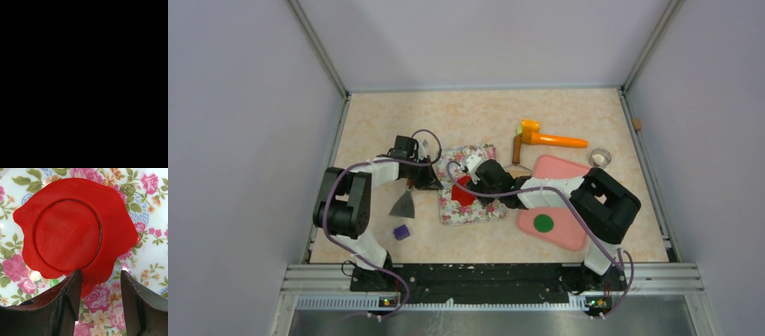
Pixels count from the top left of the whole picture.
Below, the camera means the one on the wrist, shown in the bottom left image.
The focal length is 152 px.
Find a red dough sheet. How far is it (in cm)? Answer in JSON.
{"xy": [115, 227], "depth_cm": 14.7}
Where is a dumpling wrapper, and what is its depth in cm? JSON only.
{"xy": [68, 235], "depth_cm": 14.2}
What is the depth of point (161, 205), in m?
0.151
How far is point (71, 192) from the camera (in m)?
0.141
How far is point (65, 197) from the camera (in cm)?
14.0
